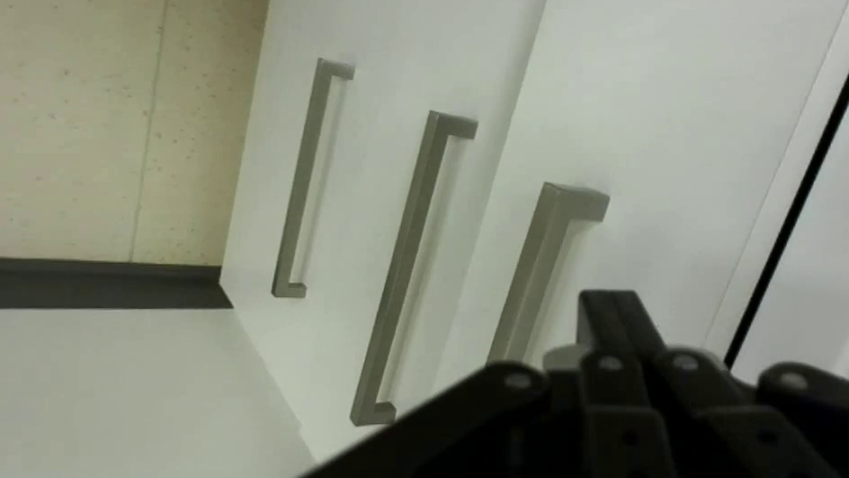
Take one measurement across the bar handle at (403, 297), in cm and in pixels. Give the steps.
Real size ≈ 24.1 cm
Endpoints: (369, 424), (454, 115)
Size in pixels = √((454 - 369)² + (424 - 115)²) = 320 px
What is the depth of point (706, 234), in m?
0.269
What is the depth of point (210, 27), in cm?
88.2
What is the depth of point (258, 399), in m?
0.755
